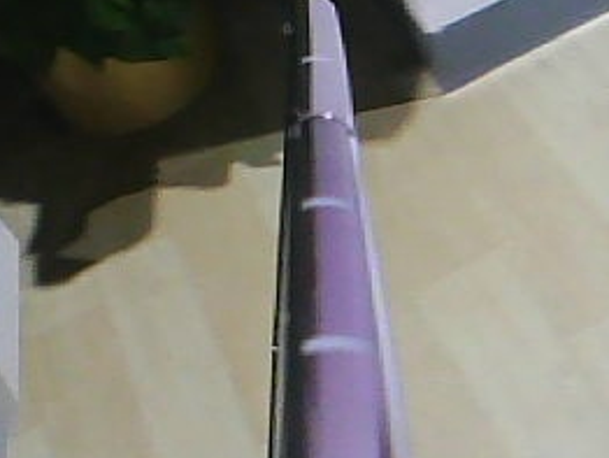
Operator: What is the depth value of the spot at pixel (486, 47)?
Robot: 158.5 cm or so.
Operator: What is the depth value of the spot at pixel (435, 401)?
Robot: 133.6 cm or so.
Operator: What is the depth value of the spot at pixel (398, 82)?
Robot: 166.5 cm or so.
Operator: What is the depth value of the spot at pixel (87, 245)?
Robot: 165.7 cm or so.
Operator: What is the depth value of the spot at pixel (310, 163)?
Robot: 13.6 cm or so.
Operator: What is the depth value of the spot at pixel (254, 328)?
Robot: 148.0 cm or so.
